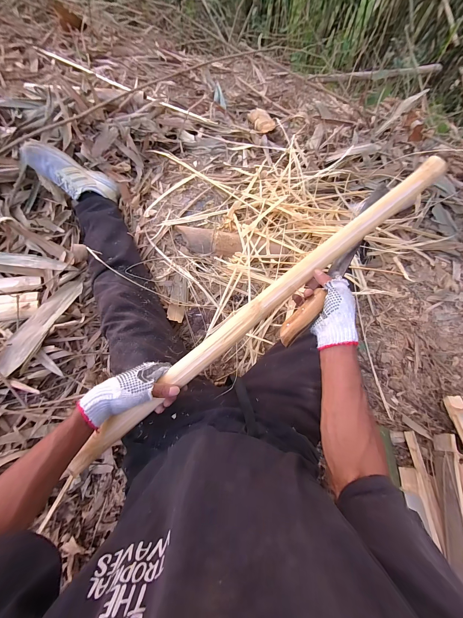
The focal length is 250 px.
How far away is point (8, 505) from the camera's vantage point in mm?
296

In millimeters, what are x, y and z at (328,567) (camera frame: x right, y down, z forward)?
(84, 223, 213)

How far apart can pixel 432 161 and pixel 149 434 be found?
2.472 ft

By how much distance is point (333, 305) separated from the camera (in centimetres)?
40.5

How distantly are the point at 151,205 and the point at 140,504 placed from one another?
72.0cm

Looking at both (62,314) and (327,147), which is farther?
(327,147)

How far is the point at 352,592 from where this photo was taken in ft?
0.644

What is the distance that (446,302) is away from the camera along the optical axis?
735 millimetres

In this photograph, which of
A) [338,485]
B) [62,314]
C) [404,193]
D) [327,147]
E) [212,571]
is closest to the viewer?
[212,571]

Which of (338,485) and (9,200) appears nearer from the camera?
(338,485)

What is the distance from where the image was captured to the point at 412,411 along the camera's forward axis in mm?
621

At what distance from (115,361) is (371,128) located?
43.12 inches

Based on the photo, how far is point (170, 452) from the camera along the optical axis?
387 mm

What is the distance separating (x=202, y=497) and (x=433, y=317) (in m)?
0.789

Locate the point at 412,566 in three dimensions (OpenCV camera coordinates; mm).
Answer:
(162, 230, 220)

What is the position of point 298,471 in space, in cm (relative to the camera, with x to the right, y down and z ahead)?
(9.4, 22.6, 34.2)

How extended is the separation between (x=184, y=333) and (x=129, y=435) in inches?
10.93

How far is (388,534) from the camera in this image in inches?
10.05

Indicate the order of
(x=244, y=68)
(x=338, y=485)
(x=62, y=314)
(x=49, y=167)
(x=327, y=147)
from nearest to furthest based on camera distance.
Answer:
(x=338, y=485) → (x=62, y=314) → (x=49, y=167) → (x=327, y=147) → (x=244, y=68)

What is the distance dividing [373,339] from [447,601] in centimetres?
57.5

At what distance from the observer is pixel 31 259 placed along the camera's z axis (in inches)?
24.96

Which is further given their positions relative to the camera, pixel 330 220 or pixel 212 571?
pixel 330 220

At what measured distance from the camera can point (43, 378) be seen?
1.896ft
